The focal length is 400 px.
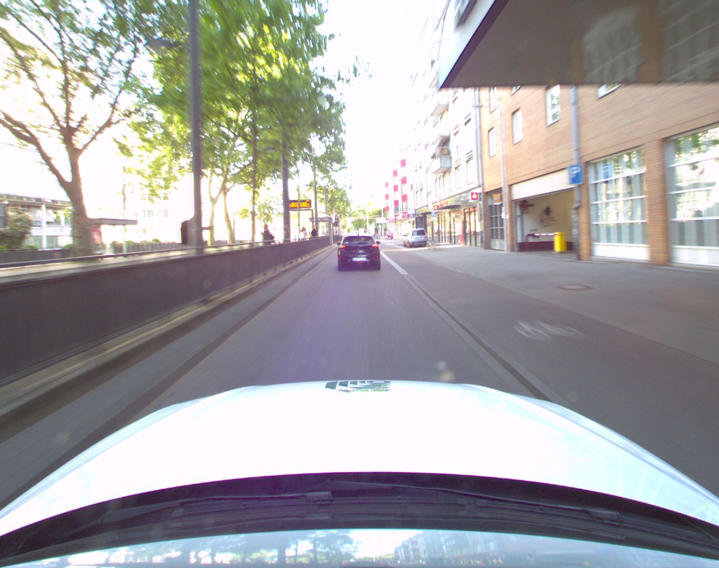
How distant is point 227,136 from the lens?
35.9 ft

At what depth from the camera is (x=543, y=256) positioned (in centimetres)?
2052

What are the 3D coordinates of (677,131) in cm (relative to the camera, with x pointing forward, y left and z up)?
(1104, -904, 428)

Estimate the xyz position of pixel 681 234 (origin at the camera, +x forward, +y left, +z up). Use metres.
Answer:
(12.01, -9.60, 1.50)

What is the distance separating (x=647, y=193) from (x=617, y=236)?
2.35 meters

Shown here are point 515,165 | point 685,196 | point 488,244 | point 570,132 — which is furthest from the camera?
point 488,244

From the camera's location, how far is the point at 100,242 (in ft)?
86.3

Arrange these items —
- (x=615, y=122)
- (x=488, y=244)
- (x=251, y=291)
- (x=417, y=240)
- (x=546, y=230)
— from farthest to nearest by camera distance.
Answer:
(x=417, y=240) → (x=488, y=244) → (x=546, y=230) → (x=615, y=122) → (x=251, y=291)

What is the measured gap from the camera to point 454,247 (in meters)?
32.2

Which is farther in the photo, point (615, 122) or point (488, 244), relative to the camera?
point (488, 244)

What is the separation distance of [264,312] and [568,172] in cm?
1367

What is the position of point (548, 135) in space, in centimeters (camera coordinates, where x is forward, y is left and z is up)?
(1800, -880, 681)

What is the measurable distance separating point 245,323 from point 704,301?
8.06 meters

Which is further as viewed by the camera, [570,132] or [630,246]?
[570,132]

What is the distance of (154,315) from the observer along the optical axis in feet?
16.6

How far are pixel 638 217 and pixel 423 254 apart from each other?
572 inches

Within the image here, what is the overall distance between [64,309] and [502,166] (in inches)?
924

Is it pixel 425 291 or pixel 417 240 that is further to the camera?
pixel 417 240

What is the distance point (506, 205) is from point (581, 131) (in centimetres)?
814

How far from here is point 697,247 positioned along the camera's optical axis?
11.3 metres

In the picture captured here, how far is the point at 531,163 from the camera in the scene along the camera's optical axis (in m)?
19.9

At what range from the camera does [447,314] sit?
7.63m

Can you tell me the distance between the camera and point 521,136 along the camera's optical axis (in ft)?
68.5
